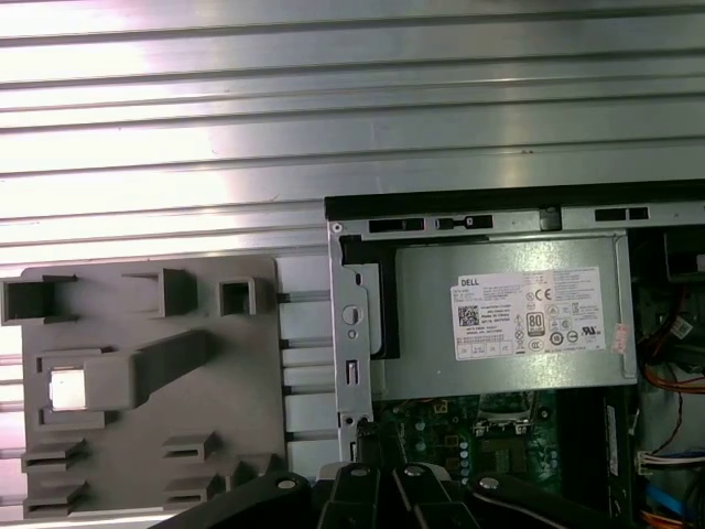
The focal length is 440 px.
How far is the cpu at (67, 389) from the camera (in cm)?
35.6
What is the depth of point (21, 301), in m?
0.342
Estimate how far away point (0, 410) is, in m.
0.373
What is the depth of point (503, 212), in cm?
21.2
